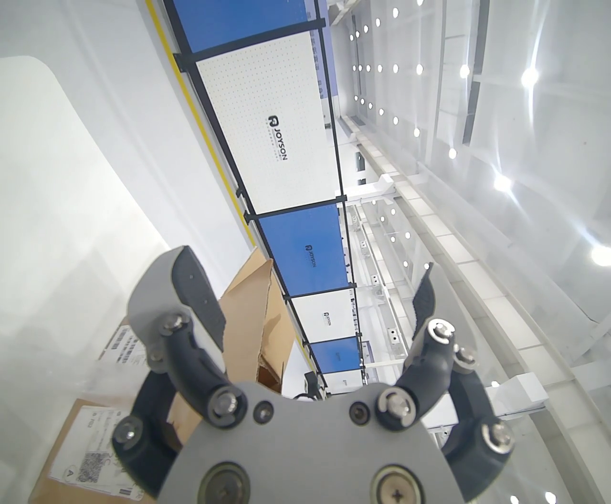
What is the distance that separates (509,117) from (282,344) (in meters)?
5.74

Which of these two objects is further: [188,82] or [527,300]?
[527,300]

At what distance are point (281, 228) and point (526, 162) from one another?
4.57 meters

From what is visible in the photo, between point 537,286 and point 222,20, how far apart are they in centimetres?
600.5

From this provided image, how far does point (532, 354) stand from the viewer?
3.92 m

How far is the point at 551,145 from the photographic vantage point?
11.060ft

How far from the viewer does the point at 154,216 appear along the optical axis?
4.165ft

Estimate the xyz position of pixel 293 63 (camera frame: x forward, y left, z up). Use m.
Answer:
(1.768, 0.151, 1.510)

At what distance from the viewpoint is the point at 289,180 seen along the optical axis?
2.36 m

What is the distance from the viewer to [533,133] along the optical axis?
360.0 cm

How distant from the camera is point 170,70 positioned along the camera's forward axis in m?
1.59

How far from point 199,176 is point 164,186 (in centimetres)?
46.3

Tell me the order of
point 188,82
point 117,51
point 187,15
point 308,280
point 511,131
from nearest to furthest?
point 117,51 → point 187,15 → point 188,82 → point 308,280 → point 511,131

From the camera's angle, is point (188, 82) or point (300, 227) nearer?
point (188, 82)

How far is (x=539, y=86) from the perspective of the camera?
10.707 feet

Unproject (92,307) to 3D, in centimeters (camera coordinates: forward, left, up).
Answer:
(29.8, 30.2, -7.7)

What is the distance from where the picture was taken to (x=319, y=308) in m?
3.63

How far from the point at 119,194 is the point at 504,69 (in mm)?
6030

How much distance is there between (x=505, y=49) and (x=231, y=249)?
5732mm

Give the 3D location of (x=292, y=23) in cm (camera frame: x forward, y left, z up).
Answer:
(160.7, 14.9, 170.2)

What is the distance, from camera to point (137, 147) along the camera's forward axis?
47.69 inches

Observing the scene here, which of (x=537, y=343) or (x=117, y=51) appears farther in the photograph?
(x=537, y=343)

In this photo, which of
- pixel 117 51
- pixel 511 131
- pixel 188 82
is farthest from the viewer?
pixel 511 131
